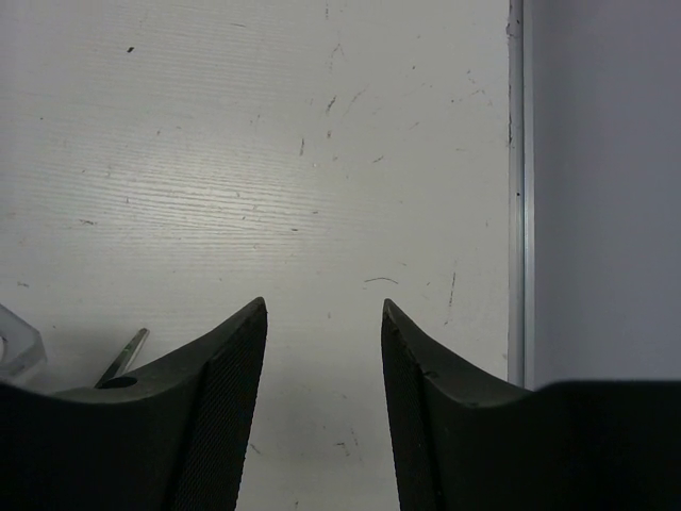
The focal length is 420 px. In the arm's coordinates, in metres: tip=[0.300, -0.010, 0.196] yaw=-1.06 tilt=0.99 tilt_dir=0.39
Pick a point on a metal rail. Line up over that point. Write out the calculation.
Metal rail: pixel (515, 192)
Going straight down, the gripper lands at: (289, 304)
Offset right in the image ≈ 0.202 m
Offset up in the image ≈ 0.103 m
Image right, in the arm's axes = (cos(yaw), sin(yaw)) = (cos(-1.06), sin(-1.06)) = (0.489, -0.872)
Image up, in the arm's axes = (-sin(yaw), cos(yaw)) = (0.872, 0.489)
Move = offset right × image right + offset up × image up = 0.202 × (0.489, -0.872) + 0.103 × (0.872, 0.489) = (0.189, -0.126) m
Goal = tip + move = (0.300, -0.010) + (0.189, -0.126) = (0.489, -0.136) m
Length of the move = √(0.189² + (-0.126)²) = 0.227 m
Lined up to begin with (within 0.02 m)? 0.227 ≥ 0.02, so no
